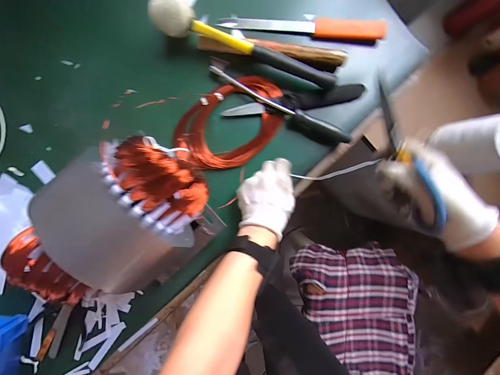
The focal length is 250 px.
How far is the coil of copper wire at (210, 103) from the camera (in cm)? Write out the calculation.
Edge pixels: (190, 160), (275, 84)
True size ≈ 18.2 cm
Size in the image = sqrt((275 - 190)^2 + (160 - 84)^2) = 114 px
Depth = focal length * true size / size in the image = 250 * 18.2 / 114 = 39.9 cm
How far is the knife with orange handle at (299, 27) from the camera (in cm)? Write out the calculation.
Edge pixels: (217, 25), (387, 31)
True size ≈ 27.2 cm
Size in the image = sqrt((387 - 217)^2 + (31 - 25)^2) = 170 px
Depth = focal length * true size / size in the image = 250 * 27.2 / 170 = 40.0 cm
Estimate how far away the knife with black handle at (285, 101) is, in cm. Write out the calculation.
Edge pixels: (226, 110), (363, 92)
True size ≈ 22.0 cm
Size in the image = sqrt((363 - 226)^2 + (110 - 92)^2) = 138 px
Depth = focal length * true size / size in the image = 250 * 22.0 / 138 = 39.9 cm
